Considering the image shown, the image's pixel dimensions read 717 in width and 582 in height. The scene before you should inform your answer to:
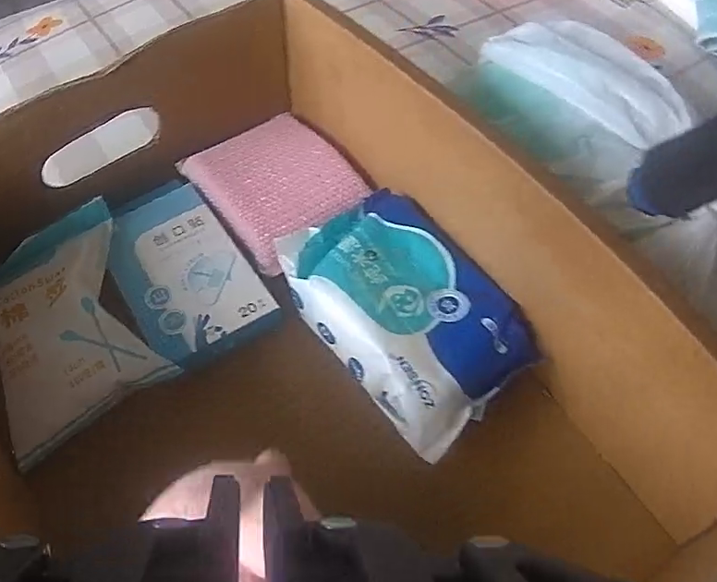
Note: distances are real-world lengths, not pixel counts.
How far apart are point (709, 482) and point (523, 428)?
103 millimetres

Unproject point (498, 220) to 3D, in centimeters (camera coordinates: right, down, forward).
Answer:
(6.8, -3.4, 32.7)

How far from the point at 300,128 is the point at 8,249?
197 millimetres

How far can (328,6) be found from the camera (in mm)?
370

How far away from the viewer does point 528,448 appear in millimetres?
336

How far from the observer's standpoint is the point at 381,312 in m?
0.331

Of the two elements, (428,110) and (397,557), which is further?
(428,110)

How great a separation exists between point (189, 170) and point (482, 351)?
0.210m

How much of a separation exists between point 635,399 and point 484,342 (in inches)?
3.08

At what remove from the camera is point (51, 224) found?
393mm

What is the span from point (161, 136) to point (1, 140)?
102mm

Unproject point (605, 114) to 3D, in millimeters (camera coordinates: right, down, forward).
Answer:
(135, -95, 347)

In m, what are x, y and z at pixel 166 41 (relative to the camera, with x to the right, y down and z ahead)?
(-0.104, -0.143, 0.362)

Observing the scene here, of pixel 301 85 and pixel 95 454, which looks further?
pixel 301 85

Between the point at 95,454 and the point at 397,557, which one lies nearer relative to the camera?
the point at 397,557

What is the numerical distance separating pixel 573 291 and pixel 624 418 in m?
0.066

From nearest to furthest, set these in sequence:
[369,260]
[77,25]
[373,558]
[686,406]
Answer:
1. [373,558]
2. [686,406]
3. [369,260]
4. [77,25]

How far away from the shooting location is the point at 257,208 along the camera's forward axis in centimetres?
38.9

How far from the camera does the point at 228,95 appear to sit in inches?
16.41

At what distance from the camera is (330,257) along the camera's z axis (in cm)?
34.8

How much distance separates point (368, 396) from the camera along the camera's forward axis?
355 millimetres

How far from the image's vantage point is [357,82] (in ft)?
1.223

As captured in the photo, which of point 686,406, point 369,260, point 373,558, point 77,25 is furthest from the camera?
point 77,25
